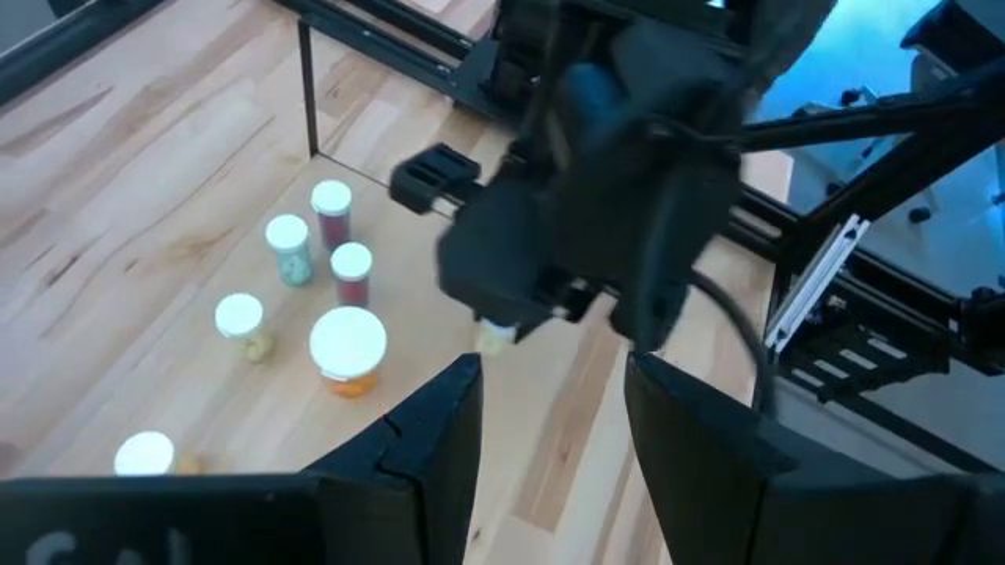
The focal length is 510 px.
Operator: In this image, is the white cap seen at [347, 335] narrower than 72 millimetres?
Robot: Yep
